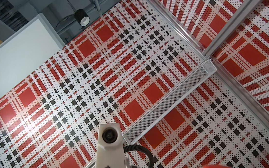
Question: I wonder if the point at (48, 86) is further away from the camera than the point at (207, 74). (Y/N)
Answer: Y

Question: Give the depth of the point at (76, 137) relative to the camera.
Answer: About 29 inches

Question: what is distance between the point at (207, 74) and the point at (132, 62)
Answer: About 13 inches

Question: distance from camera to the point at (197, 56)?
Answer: About 31 inches

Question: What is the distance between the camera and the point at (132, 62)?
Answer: About 32 inches

